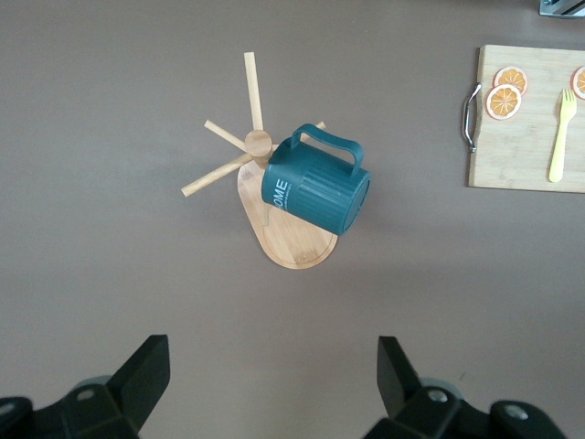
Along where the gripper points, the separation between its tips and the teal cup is 7.8 inches.
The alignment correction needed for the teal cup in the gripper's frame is 1.4 inches right and 3.2 inches up.
